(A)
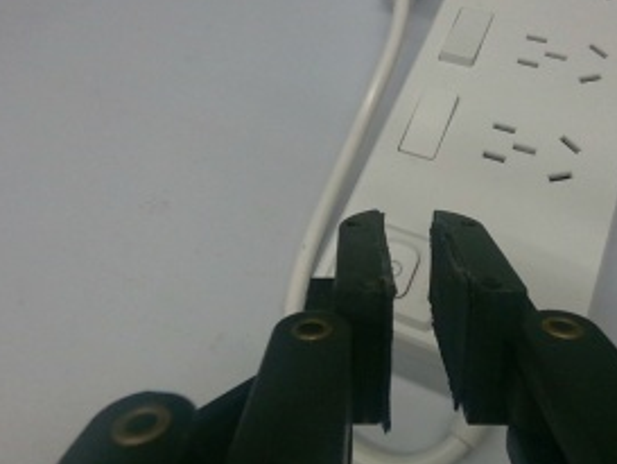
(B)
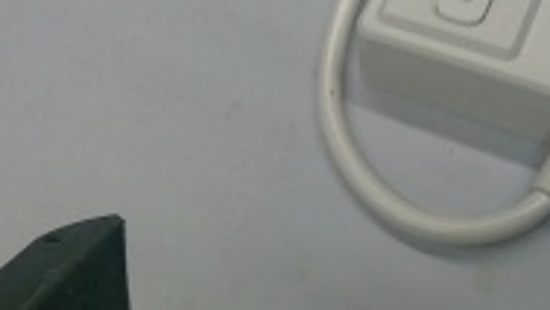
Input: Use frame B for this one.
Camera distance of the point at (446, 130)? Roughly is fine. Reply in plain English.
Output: Depth: 18 centimeters.
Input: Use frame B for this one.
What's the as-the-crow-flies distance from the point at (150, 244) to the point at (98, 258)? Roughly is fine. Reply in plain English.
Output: Around 10 centimeters, point to point.
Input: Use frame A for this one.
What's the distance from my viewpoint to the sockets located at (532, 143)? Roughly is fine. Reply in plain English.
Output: The depth is 16 centimeters.
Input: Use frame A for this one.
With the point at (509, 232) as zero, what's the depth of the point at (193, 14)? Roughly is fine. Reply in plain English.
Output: That's about 11 centimeters.
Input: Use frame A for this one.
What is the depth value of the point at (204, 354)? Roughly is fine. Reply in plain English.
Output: Roughly 19 centimeters.
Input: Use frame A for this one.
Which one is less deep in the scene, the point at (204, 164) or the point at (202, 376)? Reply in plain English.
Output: The point at (202, 376), by the look of it.
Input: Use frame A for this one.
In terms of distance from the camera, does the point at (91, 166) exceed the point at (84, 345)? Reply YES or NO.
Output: YES
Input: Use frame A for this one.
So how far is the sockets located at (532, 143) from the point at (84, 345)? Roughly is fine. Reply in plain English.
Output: 18 centimeters or so.
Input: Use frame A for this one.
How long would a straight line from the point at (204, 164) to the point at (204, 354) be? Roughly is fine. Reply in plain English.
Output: Approximately 8 centimeters.
